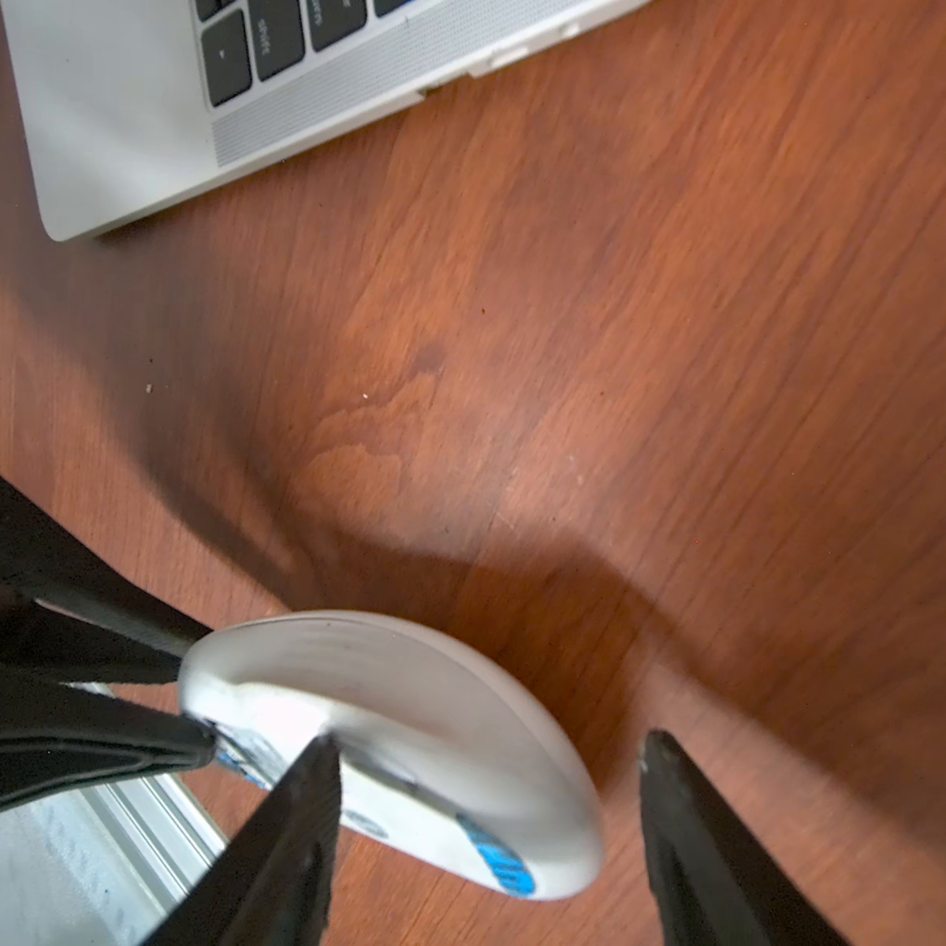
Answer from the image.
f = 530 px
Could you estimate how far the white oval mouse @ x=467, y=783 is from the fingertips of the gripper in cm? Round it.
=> Something like 1 cm.
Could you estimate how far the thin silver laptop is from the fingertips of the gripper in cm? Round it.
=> Something like 18 cm.
